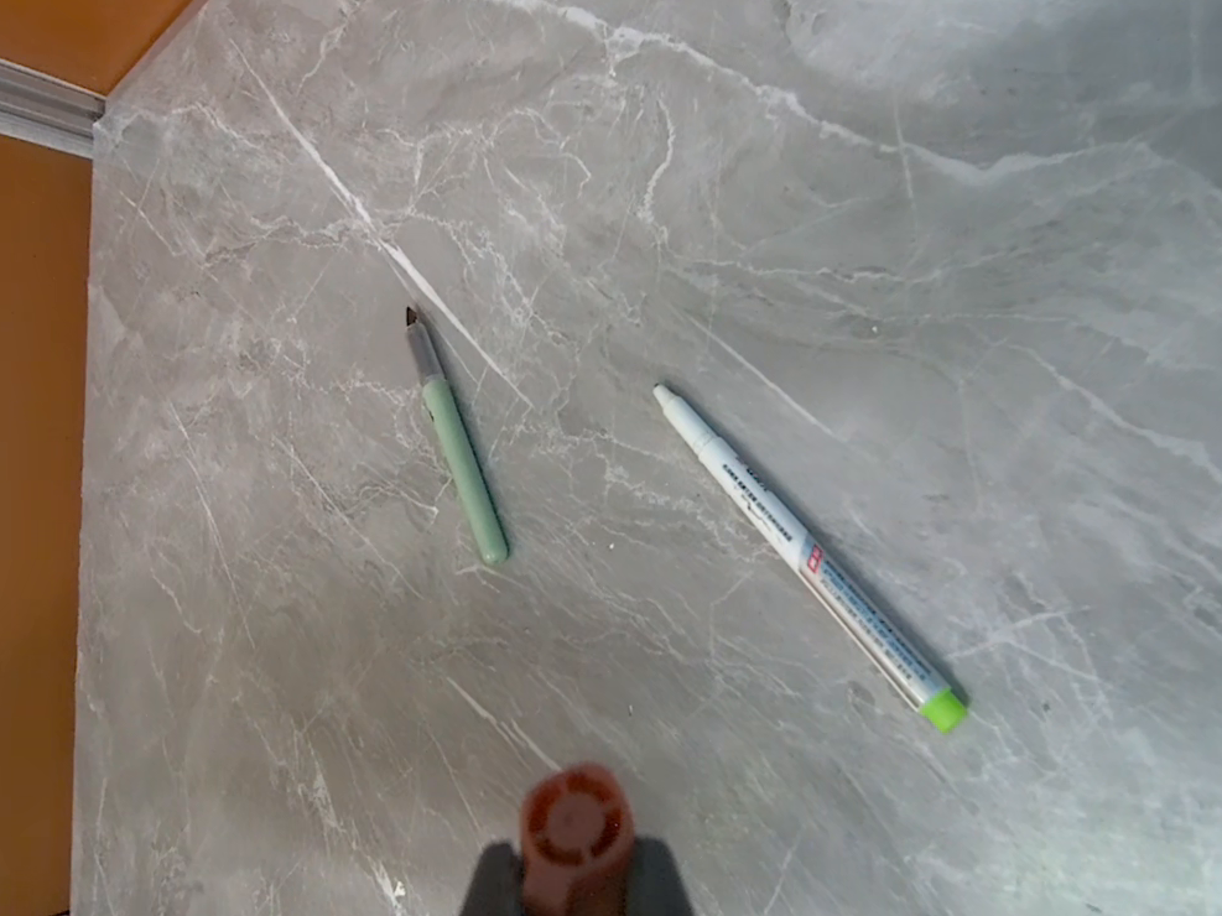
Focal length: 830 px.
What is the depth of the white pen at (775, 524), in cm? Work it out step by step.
Real size ≈ 12.8 cm
Endpoints: (654, 392), (957, 724)
Size in the image = √((957 - 654)² + (724 - 392)²) = 449 px
Distance from the camera = focal length · real size / size in the image = 830 · 12.8 / 449 = 23.7 cm
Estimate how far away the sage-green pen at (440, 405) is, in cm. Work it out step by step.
Real size ≈ 12.1 cm
Endpoints: (406, 309), (498, 563)
Size in the image = √((498 - 406)² + (563 - 309)²) = 270 px
Distance from the camera = focal length · real size / size in the image = 830 · 12.1 / 270 = 37.2 cm
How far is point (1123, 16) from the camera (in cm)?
20.6
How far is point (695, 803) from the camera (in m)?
0.27
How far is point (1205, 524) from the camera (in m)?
0.19
